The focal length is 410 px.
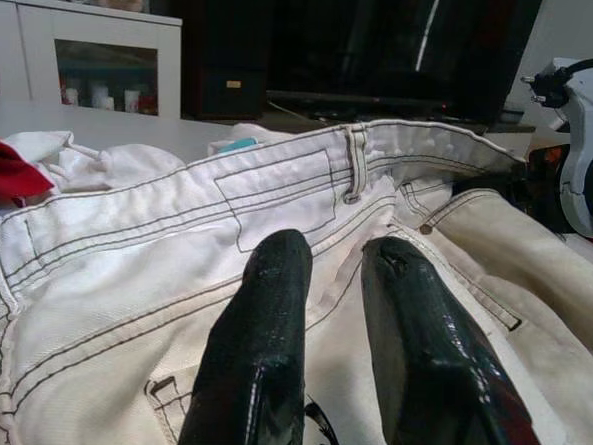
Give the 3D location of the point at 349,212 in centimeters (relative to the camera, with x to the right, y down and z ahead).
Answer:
(3.3, -0.5, 25.4)

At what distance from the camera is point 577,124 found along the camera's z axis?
0.27 m

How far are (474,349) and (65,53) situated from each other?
1137 mm

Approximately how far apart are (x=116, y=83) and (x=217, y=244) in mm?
1010

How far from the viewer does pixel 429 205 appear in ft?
1.01

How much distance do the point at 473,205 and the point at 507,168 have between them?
70 millimetres

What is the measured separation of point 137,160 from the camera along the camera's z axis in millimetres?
342

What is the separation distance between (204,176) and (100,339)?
9.5 centimetres

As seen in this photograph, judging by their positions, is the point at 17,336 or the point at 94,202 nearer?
the point at 17,336

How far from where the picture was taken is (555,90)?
0.893ft

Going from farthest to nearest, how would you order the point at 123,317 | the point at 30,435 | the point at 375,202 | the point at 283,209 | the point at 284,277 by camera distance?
the point at 375,202, the point at 283,209, the point at 123,317, the point at 30,435, the point at 284,277

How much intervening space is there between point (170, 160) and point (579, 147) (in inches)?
12.18

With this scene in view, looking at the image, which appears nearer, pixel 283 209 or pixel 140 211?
pixel 140 211

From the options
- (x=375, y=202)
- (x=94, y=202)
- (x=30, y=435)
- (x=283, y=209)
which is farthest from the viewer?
(x=375, y=202)

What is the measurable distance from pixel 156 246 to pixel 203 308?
34 millimetres

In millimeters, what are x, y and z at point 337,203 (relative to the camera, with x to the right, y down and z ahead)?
(25, -11, 250)

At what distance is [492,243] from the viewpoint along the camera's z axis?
0.802 feet

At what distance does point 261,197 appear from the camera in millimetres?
210

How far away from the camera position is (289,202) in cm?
22.2

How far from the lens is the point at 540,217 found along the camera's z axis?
11.49 inches

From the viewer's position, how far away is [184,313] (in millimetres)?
148

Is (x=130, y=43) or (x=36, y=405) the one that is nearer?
(x=36, y=405)

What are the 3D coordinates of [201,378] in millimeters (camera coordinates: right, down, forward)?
(-14, 24, 61)
